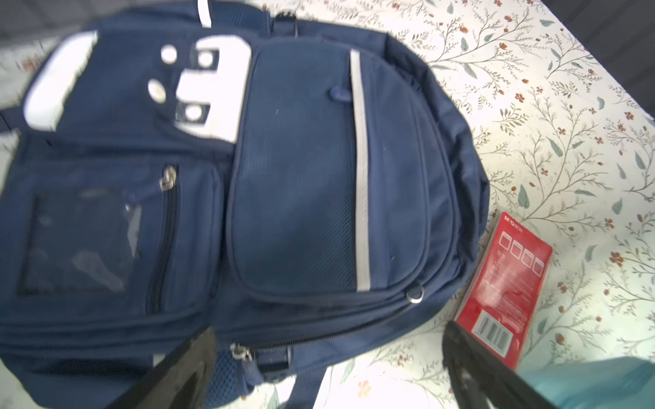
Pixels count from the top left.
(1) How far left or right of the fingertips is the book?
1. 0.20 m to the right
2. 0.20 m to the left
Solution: 1
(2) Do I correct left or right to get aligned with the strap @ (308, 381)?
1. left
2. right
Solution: 1
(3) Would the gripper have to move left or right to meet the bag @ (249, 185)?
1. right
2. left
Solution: 2
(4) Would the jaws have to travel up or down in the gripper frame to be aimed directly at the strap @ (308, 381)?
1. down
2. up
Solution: 1
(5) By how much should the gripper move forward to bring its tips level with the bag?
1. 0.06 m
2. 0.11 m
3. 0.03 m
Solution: 2
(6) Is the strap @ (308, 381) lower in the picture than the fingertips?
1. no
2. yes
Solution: 2
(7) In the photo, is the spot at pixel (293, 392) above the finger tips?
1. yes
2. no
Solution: 2
